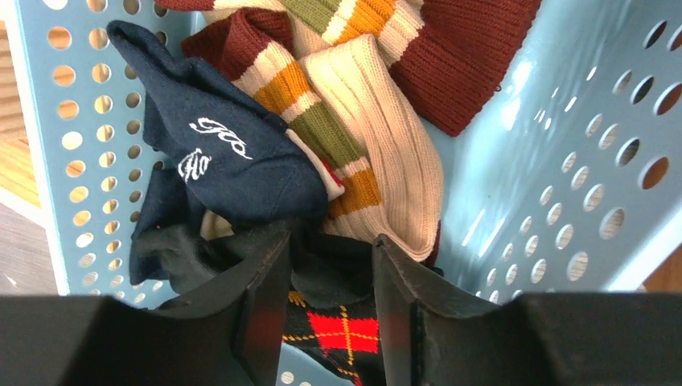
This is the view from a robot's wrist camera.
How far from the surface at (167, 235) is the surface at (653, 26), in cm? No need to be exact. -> 22cm.
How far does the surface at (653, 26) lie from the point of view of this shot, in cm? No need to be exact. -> 11cm.
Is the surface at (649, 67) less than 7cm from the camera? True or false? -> False.
